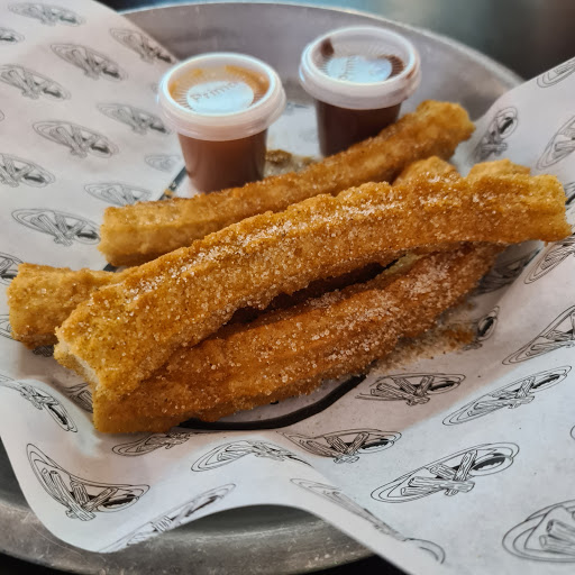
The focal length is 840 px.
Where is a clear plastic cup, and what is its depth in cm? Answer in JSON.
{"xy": [221, 116], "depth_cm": 29.5}
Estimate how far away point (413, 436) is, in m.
0.236
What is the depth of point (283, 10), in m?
0.375
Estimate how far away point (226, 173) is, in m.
0.313
